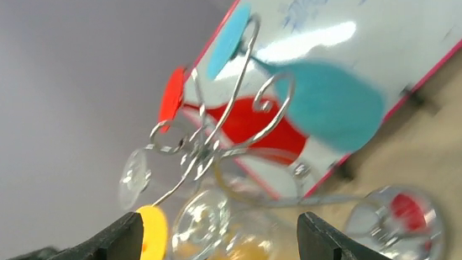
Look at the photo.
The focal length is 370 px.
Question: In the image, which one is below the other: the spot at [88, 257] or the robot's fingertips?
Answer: the spot at [88, 257]

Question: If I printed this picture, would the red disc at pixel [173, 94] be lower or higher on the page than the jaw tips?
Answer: higher

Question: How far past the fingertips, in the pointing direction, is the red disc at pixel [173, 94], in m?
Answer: 0.244 m

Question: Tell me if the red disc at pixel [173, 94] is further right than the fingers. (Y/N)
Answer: N

